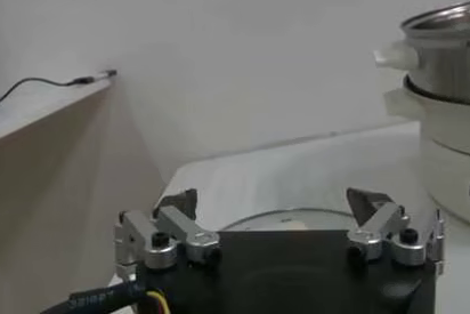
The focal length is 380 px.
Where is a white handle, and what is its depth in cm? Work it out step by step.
Pixel: (398, 56)
Edges: (374, 55), (418, 55)
Size in the image = 418 - 374 = 44 px
Real size ≈ 4.9 cm
Depth = focal length · real size / size in the image = 380 · 4.9 / 44 = 42.3 cm
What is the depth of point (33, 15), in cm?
74.8
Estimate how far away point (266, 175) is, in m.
0.65
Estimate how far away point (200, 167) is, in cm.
74.7
